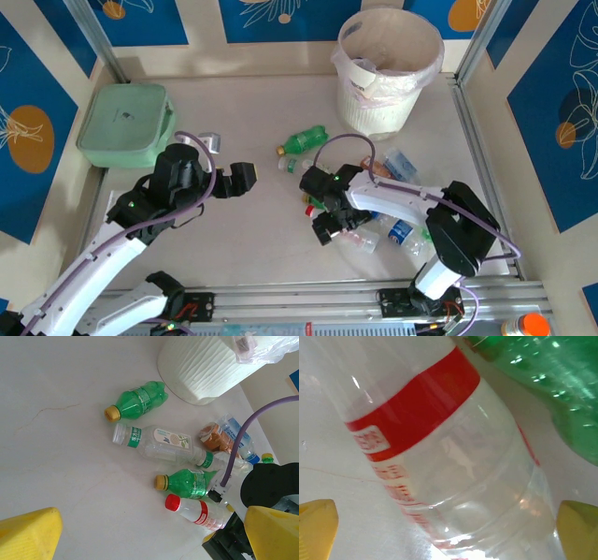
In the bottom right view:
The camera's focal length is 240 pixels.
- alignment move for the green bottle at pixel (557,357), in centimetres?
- right 2.3 cm, then up 6.2 cm
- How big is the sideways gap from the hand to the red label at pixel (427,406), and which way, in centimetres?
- left 0.6 cm
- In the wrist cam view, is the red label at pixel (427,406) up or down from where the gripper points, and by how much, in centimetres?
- up 4.8 cm
